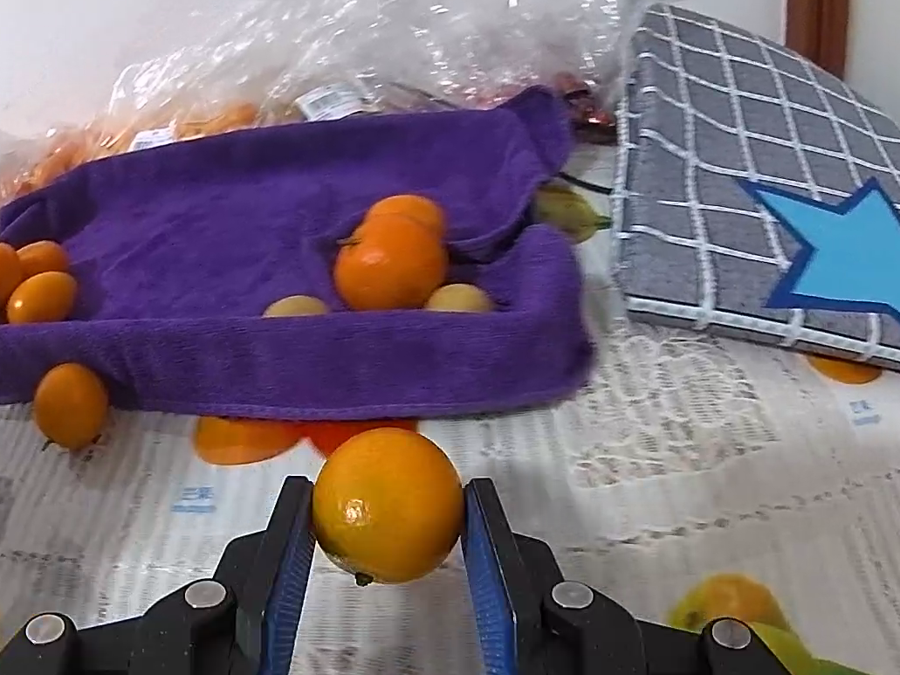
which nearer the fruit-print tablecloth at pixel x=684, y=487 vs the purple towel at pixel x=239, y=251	the fruit-print tablecloth
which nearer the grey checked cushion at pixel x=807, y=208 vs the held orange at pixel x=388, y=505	the held orange
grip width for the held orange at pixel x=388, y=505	32 millimetres
